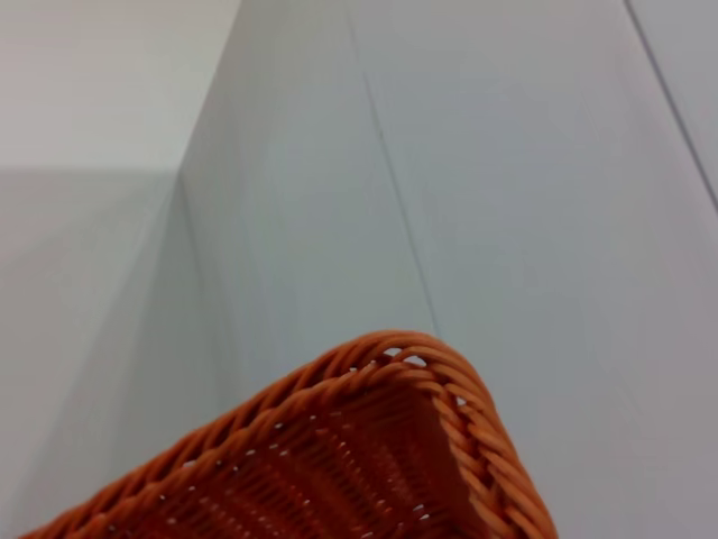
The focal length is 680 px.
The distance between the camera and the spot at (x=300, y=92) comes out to 106 centimetres.
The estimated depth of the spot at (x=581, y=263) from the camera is 60 centimetres.
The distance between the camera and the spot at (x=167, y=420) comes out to 132 centimetres.
